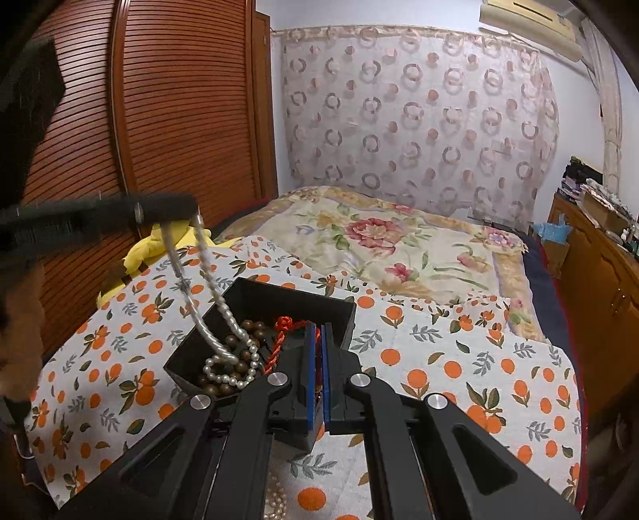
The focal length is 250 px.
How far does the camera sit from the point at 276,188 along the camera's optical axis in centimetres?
219.4

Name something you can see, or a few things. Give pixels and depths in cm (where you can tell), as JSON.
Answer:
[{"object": "pearl necklace", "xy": [229, 318]}, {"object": "orange-print cloth", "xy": [439, 360], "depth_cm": 22.3}, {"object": "black box", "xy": [256, 292], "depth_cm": 25.0}, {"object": "red cord", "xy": [282, 323]}]

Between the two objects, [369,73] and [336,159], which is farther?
[336,159]

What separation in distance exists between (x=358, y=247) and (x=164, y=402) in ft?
2.766

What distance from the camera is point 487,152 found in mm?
1358

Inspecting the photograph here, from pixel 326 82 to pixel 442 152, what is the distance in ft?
3.556

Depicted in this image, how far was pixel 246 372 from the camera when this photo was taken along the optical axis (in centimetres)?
20.3

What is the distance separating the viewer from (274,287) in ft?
0.783

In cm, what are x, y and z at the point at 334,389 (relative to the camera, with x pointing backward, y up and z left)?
(-7.6, -4.0, -0.5)

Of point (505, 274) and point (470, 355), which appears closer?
point (470, 355)

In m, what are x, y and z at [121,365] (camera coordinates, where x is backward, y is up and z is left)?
(-0.212, -0.116, 0.240)

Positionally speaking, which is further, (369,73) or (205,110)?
(369,73)

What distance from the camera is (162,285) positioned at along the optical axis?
33.5cm

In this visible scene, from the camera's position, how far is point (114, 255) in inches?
25.59

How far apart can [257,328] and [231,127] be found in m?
1.071

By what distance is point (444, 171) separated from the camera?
63.44 inches

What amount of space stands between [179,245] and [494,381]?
2.310 feet

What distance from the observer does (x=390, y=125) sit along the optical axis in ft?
5.265
